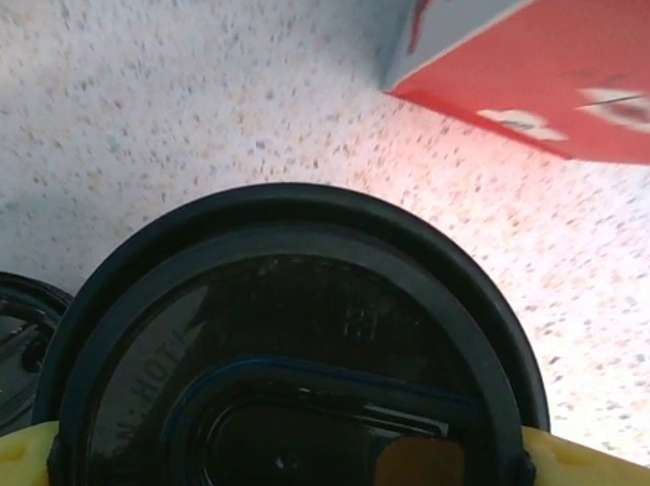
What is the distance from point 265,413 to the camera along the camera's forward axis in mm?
85

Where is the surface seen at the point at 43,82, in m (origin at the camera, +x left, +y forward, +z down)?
(0.138, 0.270, -0.079)

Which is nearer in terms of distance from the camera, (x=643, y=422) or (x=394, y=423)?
(x=394, y=423)

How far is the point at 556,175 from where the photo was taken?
12.41 inches

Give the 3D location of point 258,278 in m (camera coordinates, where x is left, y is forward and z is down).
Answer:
(0.010, 0.088, 0.005)

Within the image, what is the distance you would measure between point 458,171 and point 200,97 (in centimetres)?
13.8

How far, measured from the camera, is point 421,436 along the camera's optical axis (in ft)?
0.284

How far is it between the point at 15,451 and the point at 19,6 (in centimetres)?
26.8

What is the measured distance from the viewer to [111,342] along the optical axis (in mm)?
83

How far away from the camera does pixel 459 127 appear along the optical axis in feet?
1.010

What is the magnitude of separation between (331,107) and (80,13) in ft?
0.444

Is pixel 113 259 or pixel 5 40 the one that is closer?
pixel 113 259

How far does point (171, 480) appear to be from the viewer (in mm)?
81

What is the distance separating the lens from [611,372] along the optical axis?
30.5 cm

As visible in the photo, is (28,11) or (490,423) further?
(28,11)

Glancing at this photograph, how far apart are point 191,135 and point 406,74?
0.352 ft

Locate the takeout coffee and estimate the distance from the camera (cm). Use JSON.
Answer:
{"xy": [293, 383], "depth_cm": 8.5}

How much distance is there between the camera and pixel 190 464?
83mm
